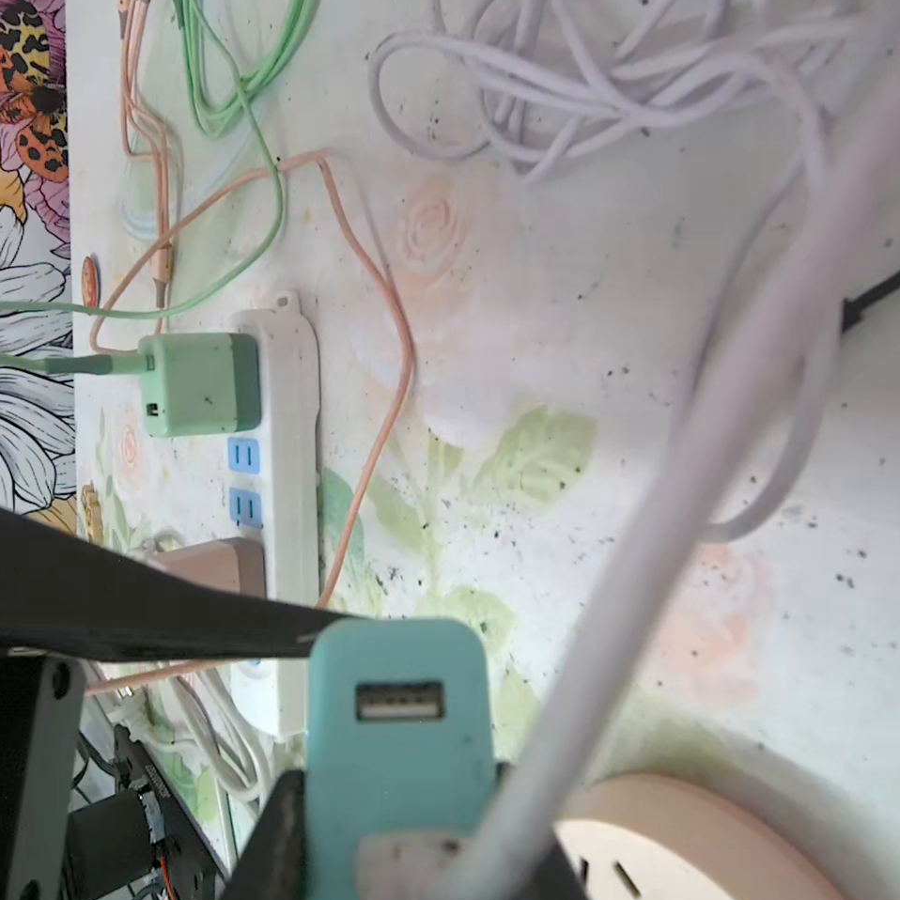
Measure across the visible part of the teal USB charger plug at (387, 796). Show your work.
Real size ≈ 2.4 cm
Endpoints: (304, 796), (492, 796)
Size in pixels = 492 - 304 = 188 px
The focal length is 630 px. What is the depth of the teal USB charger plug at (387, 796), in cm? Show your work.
Distance from the camera = focal length * real size / size in pixels = 630 * 2.4 / 188 = 8.0 cm
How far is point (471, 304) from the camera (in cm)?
22.5
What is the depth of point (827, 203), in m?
0.138
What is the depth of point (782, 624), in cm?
15.3
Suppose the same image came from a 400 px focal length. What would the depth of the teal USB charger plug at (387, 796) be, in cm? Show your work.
Distance from the camera = focal length * real size / size in pixels = 400 * 2.4 / 188 = 5.1 cm
